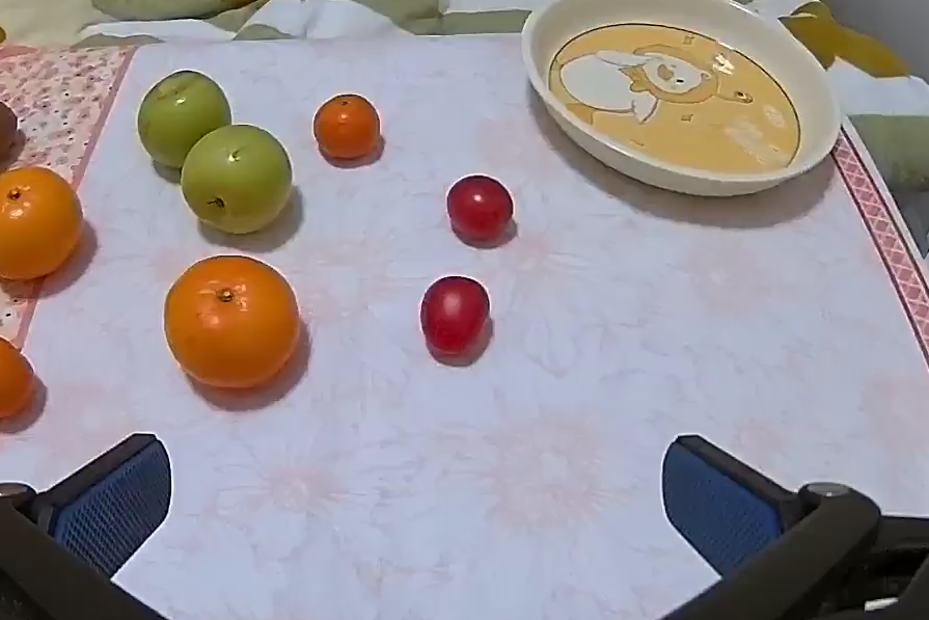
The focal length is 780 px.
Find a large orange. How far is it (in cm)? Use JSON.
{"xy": [229, 311], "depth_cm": 30.6}
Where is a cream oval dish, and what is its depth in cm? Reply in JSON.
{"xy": [679, 86], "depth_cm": 45.7}
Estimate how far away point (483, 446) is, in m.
0.312
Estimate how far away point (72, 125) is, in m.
0.444
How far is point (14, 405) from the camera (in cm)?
30.5
